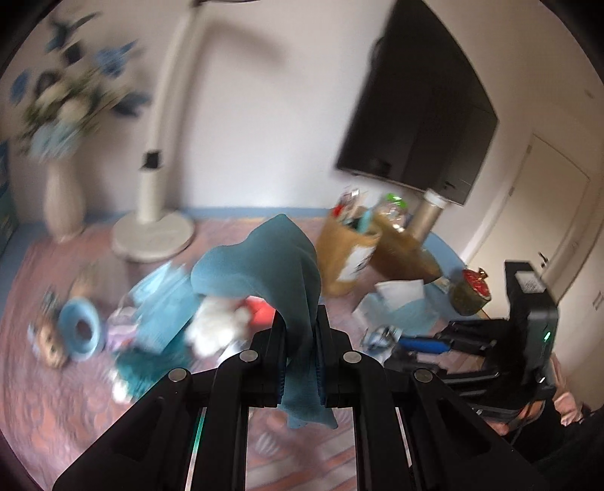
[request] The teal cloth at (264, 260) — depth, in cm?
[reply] 11.1 centimeters
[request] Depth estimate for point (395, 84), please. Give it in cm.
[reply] 39.7 centimeters
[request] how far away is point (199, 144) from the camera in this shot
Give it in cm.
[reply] 40.3 centimeters
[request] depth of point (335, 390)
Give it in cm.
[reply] 6.6 centimeters
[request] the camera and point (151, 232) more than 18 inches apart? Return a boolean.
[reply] false
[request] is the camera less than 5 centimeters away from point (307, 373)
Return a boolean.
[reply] false
